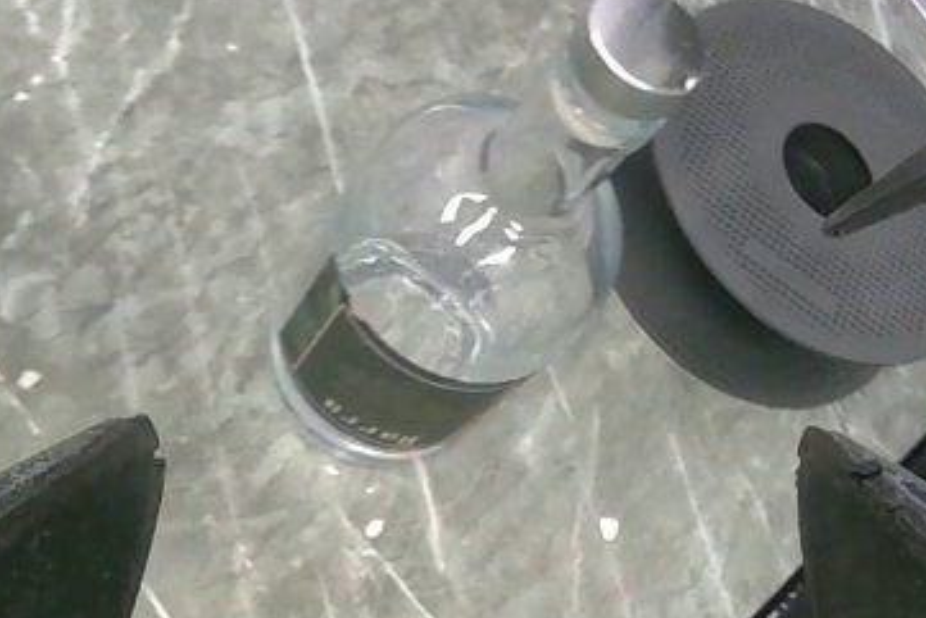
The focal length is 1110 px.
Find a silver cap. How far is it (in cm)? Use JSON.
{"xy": [639, 42], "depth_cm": 26.7}
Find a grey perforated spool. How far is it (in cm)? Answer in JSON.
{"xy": [783, 311], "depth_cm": 48.5}
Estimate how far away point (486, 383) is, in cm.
36.2
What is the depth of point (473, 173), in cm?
32.5
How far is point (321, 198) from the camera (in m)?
0.489
